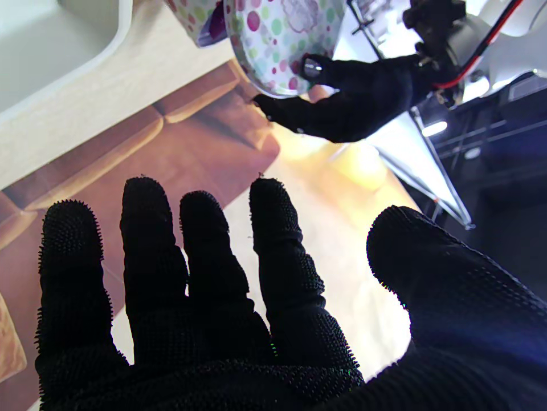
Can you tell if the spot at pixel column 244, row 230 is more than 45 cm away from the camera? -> Yes.
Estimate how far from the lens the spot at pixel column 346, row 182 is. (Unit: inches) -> That's 46.1 in.
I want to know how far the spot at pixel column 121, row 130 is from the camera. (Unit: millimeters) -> Roughly 751 mm from the viewpoint.
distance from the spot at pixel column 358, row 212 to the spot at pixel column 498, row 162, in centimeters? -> 255.9 cm
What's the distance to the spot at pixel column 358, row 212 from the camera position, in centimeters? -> It's roughly 116.7 cm from the lens.
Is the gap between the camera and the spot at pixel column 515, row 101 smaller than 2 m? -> No.
